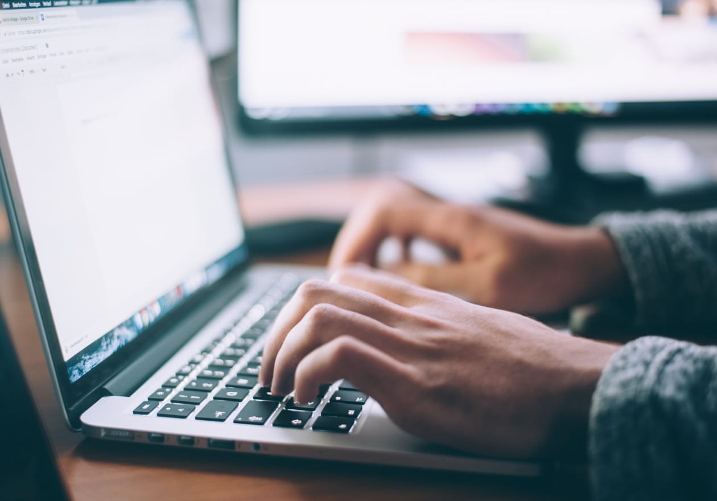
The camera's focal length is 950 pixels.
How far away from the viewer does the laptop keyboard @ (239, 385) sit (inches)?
The depth is 18.3 inches.
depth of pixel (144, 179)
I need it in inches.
Looks like 21.3 inches.
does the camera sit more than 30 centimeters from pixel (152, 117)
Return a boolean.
True
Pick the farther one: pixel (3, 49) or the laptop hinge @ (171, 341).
It would be the laptop hinge @ (171, 341).
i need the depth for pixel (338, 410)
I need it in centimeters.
Pixel (338, 410) sits about 43.9 centimeters away.
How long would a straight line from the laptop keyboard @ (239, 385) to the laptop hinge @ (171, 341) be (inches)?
Best guess: 2.8 inches.
